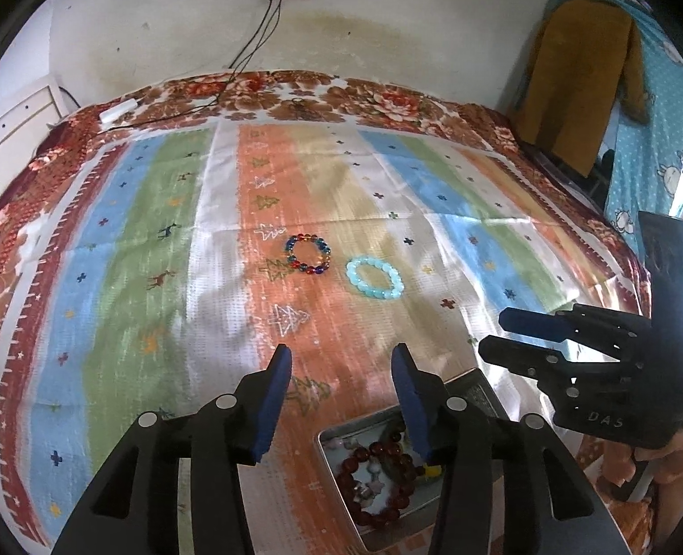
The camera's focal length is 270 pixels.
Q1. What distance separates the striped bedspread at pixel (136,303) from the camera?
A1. Roughly 0.236 m from the viewpoint.

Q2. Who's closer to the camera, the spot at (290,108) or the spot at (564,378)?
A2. the spot at (564,378)

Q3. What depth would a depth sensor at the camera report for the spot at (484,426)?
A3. 0.062 m, roughly.

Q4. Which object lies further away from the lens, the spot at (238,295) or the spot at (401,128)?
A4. The spot at (401,128) sits farther back.

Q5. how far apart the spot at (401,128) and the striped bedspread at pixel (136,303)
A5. They're about 0.855 m apart.

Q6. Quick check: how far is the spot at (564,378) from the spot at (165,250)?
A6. Looks like 0.390 m.

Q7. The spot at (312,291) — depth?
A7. Close to 0.300 m.

